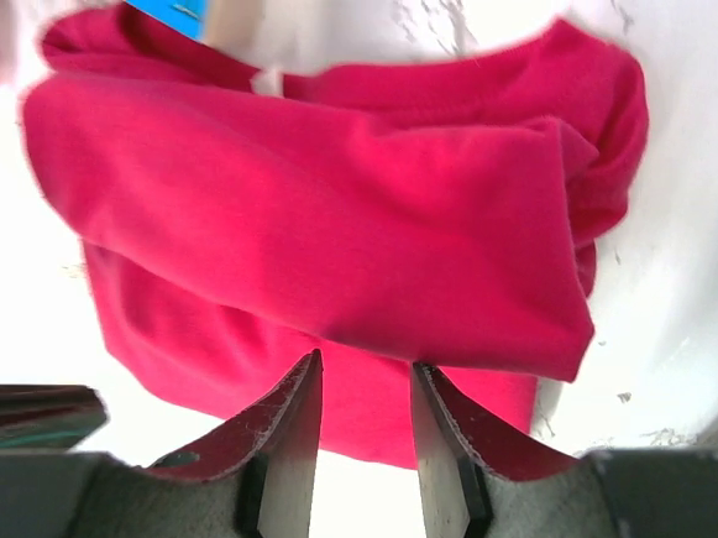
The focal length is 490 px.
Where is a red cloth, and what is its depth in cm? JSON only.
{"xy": [386, 217], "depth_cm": 13.7}
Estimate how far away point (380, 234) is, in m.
0.137
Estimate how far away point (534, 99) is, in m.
0.155
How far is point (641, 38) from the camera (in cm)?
15.0
